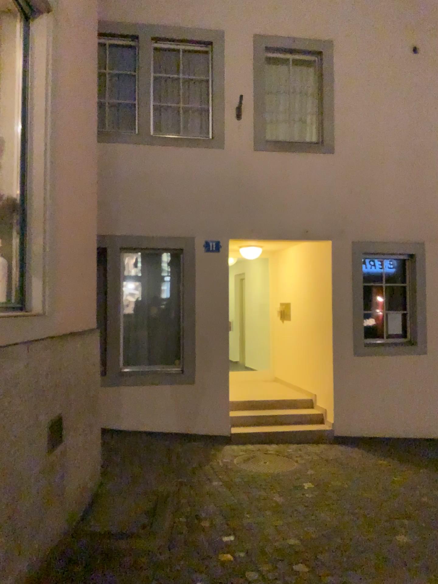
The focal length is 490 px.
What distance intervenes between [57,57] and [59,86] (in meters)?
0.22

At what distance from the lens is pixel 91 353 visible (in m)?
4.41

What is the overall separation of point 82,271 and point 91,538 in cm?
202

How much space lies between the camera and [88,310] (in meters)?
4.31

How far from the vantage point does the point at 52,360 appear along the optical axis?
10.4ft

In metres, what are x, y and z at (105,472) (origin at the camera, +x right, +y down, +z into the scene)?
(-1.07, 1.77, 4.64)

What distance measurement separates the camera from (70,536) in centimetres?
337

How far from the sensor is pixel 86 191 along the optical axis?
4.28m

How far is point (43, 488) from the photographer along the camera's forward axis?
9.59 feet

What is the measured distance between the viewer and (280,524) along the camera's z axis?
3.62m

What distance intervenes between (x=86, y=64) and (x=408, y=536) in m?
4.48

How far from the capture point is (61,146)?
3.60 metres

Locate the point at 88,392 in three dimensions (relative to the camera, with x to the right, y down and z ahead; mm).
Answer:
(-1131, 935, 4277)

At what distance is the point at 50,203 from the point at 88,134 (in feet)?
4.37

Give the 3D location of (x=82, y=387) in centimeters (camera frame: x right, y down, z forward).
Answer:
(-111, 83, 399)

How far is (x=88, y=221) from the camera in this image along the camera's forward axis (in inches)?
171

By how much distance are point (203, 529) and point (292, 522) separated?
679 millimetres
